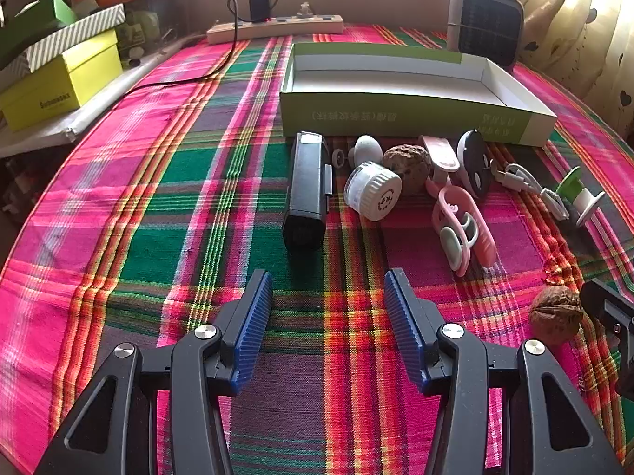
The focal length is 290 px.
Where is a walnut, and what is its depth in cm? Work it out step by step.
Position in the image: (408, 165)
Opposite edges: (397, 145), (422, 187)
Apparent size = sqrt((422 - 397)^2 + (187 - 145)^2) = 49 px
Physical size ≈ 2.7 cm
Distance = focal length * physical size / apparent size = 290 * 2.7 / 49 = 16.0 cm
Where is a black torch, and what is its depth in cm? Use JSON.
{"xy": [307, 190], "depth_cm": 13.3}
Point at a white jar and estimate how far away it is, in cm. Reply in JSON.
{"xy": [373, 190], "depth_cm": 13.6}
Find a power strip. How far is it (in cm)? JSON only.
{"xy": [277, 25], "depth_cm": 43.9}
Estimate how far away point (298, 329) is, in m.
0.112
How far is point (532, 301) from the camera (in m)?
0.104
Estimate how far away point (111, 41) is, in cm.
33.3
